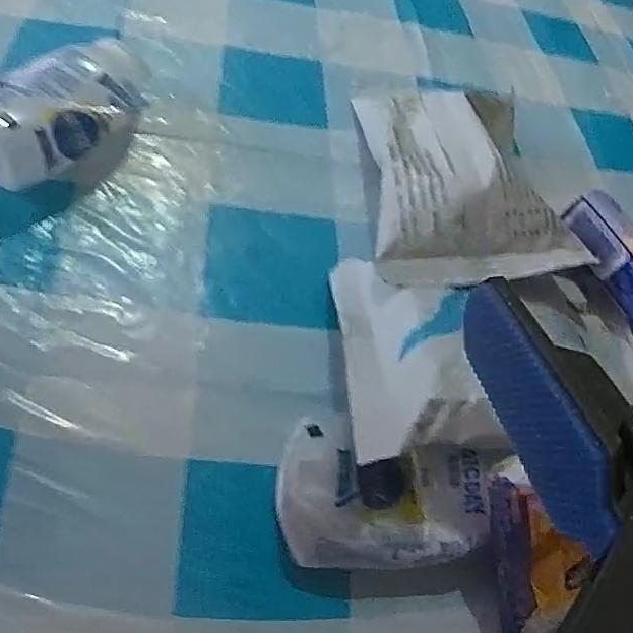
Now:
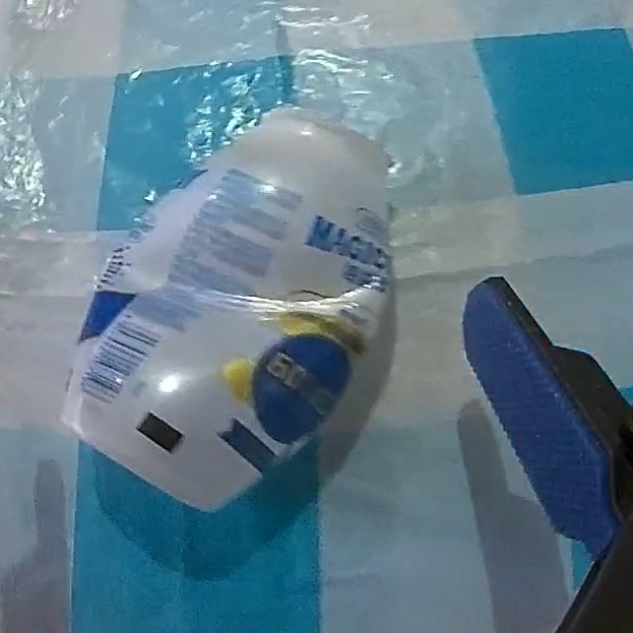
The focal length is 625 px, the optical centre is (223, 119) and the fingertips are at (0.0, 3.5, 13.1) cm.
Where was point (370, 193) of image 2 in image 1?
[135, 82]
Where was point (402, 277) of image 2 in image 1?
[143, 129]
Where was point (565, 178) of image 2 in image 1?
[250, 112]
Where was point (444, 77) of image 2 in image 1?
[199, 56]
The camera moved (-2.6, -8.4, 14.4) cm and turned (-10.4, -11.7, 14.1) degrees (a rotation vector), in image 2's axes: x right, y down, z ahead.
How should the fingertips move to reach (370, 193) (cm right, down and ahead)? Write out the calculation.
Same point in image 1: (135, 82)
Lens distortion: small
Without the rotation = (135, 82) rotated by (10.4, 11.7, -14.1) degrees = (241, -25)
Disparity in y = -25 - 193 = -218 px
Pixels from centre = -25 - 119 = -144 px
Depth = (focal length * move down - pixels from centre * move ahead) / disparity = (625 * (-8.4) - (-144) * 14.4) / (-218) = (-5250 - (-2073.6)) / (-218) = -3176.4 / (-218) = 14.6 cm
Right of the camera = (x - centre x) * depth / focal length = (370 - 223) * 14.6 / 625 = 3.4 cm
Down from the camera = (y - centre y) * depth / focal length = (193 - 119) * 14.6 / 625 = 1.7 cm
From the fingertips = (right, down, depth) - fingertips = (3.4, 1.7, 14.6) - (0.0, 3.5, 13.1) = (3.4, -1.8, 1.5) cm
Between the fingers? no
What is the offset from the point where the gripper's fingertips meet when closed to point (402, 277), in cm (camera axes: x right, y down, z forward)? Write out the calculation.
Same point in image 1: (143, 129)
Lens distortion: small
Without the rotation = (143, 129) rotated by (10.4, 11.7, -14.1) degrees = (261, 19)
Disparity in y = 19 - 277 = -258 px
Pixels from centre = 19 - 119 = -100 px
Depth = (focal length * move down - pixels from centre * move ahead) / disparity = (625 * (-8.4) - (-100) * 14.4) / (-258) = (-5250 - (-1440)) / (-258) = -3810 / (-258) = 14.8 cm
Right of the camera ~ 4.5 cm
Down from the camera ~ 3.9 cm
From the fingertips = (right, down, depth) - fingertips = (4.5, 3.9, 14.8) - (0.0, 3.5, 13.1) = (4.5, 0.4, 1.7) cm
Between the fingers? no
